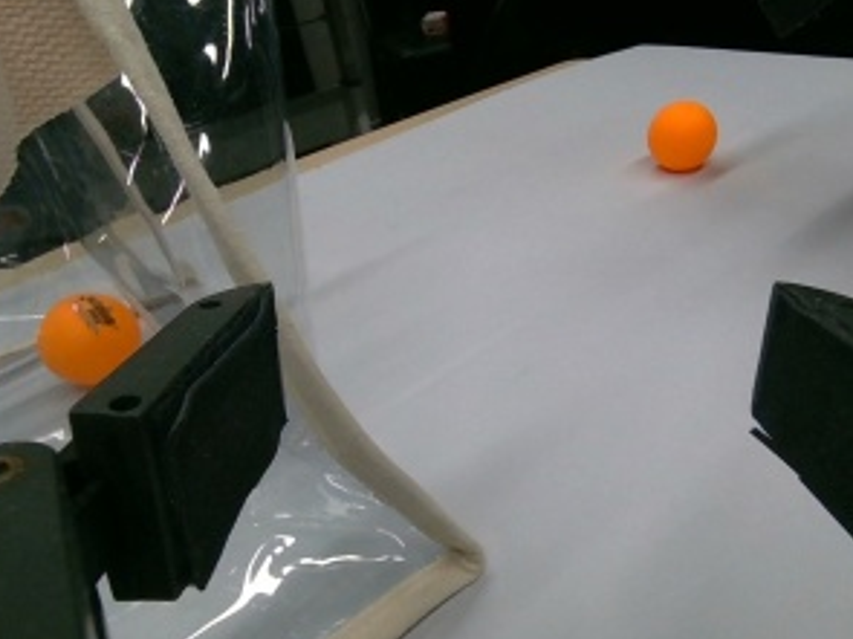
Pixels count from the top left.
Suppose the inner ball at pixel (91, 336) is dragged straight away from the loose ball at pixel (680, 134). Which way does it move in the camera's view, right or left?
left
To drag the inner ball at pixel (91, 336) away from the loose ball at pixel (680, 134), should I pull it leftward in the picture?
yes
